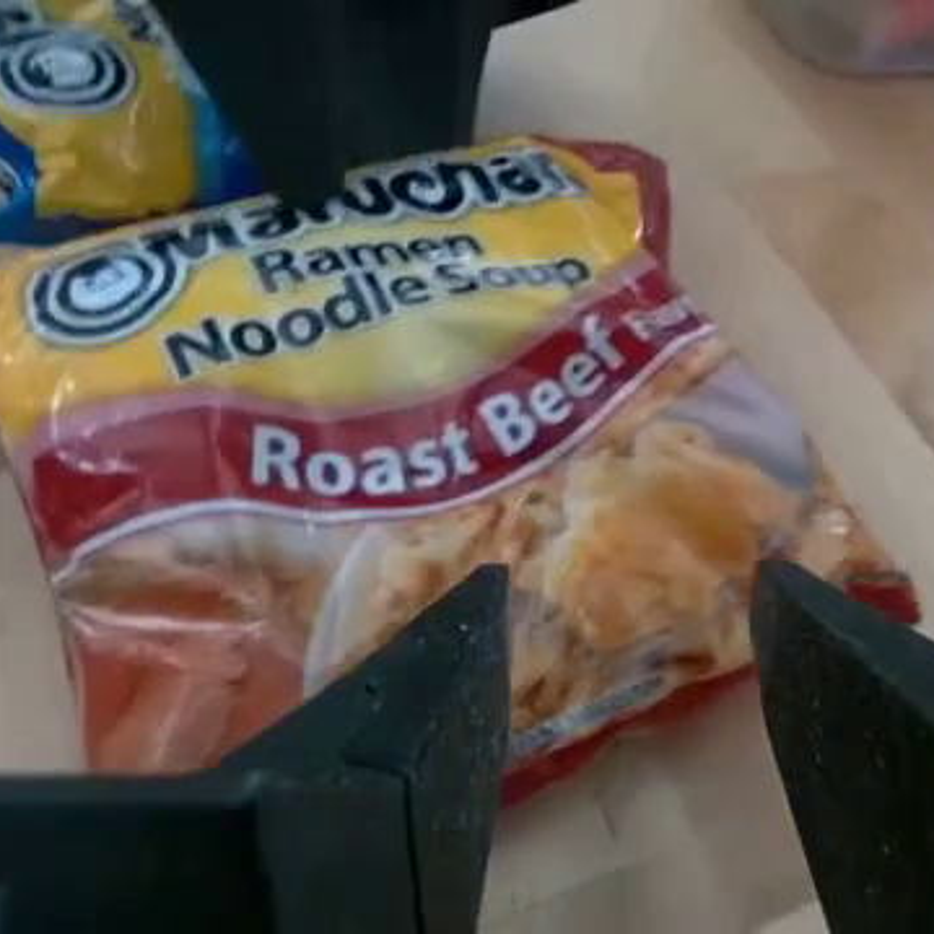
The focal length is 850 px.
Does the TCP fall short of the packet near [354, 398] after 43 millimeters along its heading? no
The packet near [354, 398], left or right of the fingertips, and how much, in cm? left 3.9 centimeters
